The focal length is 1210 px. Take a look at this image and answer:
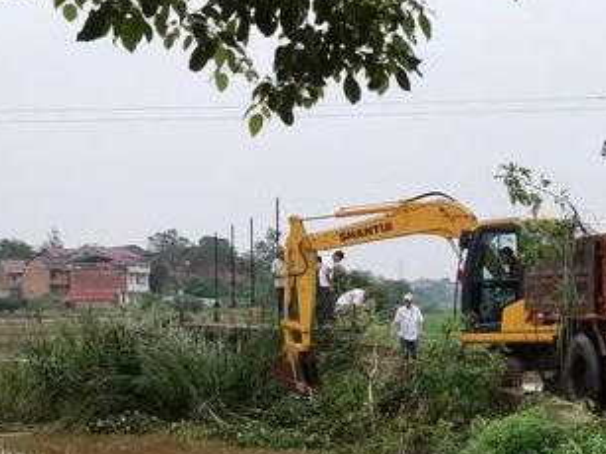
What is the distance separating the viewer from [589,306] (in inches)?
527

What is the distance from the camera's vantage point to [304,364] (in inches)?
629

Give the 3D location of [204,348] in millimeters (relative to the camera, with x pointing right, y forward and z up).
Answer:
(-1288, 16095, -1597)

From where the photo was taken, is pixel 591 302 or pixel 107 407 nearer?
pixel 591 302

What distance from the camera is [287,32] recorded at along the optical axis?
4.46 metres

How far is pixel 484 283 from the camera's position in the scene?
16.5 m

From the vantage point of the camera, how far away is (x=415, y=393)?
532 inches

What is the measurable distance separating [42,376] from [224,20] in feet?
41.8

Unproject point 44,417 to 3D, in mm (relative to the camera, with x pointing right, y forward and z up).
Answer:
(-3382, 16297, -2509)

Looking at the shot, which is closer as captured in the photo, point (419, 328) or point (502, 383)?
point (502, 383)

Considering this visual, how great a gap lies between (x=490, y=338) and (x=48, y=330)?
19.7ft

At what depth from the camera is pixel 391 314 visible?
17433mm

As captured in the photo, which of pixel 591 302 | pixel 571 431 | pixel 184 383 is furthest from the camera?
pixel 184 383

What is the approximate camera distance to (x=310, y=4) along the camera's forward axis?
4.67m

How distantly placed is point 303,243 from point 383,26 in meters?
11.6

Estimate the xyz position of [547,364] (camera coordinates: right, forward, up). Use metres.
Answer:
(3.18, 15.53, -1.79)

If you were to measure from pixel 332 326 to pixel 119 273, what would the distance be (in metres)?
58.2

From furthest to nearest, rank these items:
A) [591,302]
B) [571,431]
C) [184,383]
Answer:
[184,383], [591,302], [571,431]

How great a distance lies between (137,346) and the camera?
646 inches

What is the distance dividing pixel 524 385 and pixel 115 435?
5127mm

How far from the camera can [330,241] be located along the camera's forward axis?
16246 millimetres

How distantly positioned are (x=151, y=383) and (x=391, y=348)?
322 cm
